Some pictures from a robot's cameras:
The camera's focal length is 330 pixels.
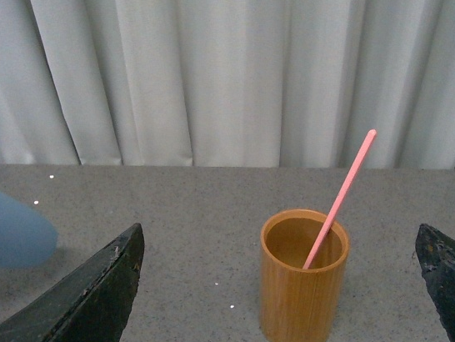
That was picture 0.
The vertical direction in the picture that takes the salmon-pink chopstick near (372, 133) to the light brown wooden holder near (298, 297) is down.
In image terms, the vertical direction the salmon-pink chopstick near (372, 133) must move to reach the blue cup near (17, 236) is down.
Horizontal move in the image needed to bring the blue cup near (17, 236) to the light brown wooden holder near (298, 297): right.
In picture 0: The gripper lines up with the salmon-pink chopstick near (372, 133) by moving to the right.
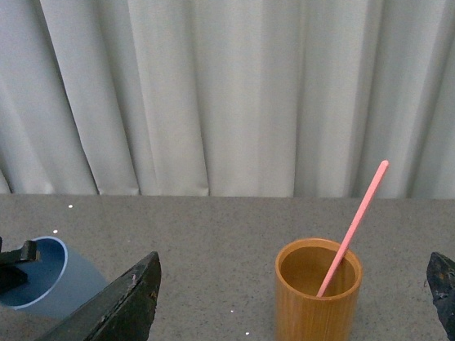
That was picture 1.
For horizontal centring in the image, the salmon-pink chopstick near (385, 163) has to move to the left.
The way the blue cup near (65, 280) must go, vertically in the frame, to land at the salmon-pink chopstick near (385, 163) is up.
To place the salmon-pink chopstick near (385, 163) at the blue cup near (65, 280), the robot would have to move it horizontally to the left in the image.
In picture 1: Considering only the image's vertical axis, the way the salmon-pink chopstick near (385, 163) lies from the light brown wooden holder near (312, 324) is up.
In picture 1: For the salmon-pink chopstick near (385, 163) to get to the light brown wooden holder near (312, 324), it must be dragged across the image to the left.
